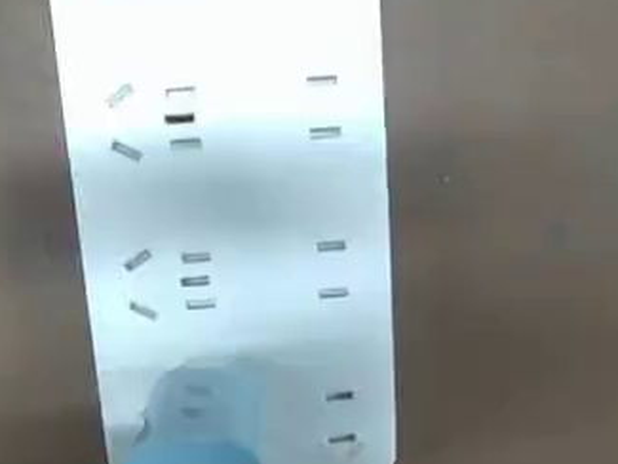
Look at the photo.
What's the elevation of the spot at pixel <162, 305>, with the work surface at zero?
~23mm.
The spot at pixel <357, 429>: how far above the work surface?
~24mm.
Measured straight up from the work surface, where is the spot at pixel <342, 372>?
~24mm.
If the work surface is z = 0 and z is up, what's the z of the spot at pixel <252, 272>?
~23mm.
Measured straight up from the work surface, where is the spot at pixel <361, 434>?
~24mm.
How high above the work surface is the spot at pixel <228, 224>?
~23mm.
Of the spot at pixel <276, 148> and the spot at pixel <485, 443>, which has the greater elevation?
The spot at pixel <276, 148>.
